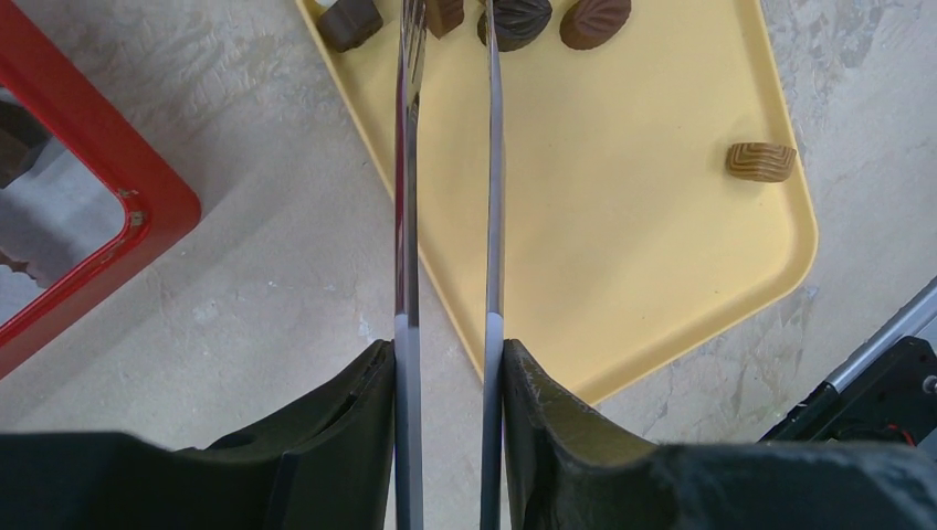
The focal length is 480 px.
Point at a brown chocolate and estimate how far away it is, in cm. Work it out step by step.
Location: (600, 28)
Edge pixels: (560, 24), (623, 24)
Size in pixels = 623 − 560 = 63 px
Physical size ≈ 3.1 cm
Depth = focal length × physical size ÷ size in pixels = 480 × 3.1 ÷ 63 = 23.6 cm
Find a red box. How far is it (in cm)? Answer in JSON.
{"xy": [50, 87], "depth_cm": 16.4}
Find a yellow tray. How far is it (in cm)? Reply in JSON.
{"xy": [659, 247], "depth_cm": 27.4}
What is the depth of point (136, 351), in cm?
22.3
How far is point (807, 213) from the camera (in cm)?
28.1
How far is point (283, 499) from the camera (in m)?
0.054
